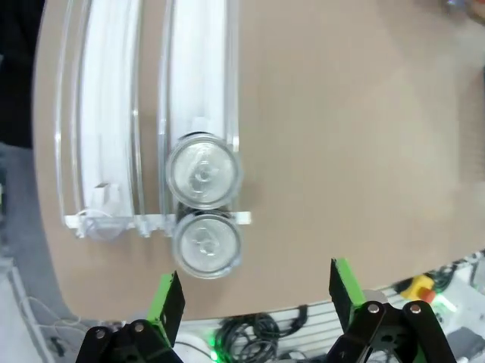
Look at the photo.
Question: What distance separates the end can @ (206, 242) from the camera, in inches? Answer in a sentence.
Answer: The depth of the end can @ (206, 242) is 8.2 inches.

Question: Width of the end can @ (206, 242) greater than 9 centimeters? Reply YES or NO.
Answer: NO

